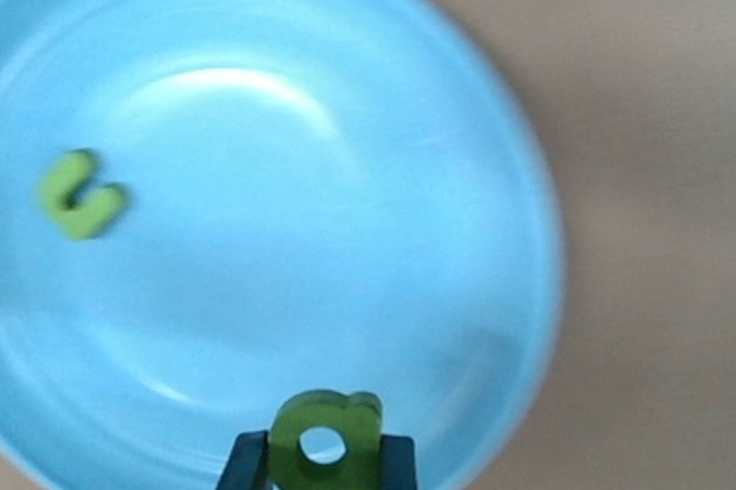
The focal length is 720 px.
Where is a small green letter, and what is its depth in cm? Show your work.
Location: (347, 483)
Edges: (271, 464), (379, 468)
Size in the image = sqrt((379 - 271)^2 + (468 - 464)^2) = 108 px
Physical size: about 2.3 cm
Distance = focal length * physical size / size in the image = 720 * 2.3 / 108 = 15.3 cm
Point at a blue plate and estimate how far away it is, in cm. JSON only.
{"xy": [334, 223], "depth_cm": 22.7}
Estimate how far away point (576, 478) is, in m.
0.253
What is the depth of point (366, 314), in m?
0.235
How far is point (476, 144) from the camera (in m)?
0.206
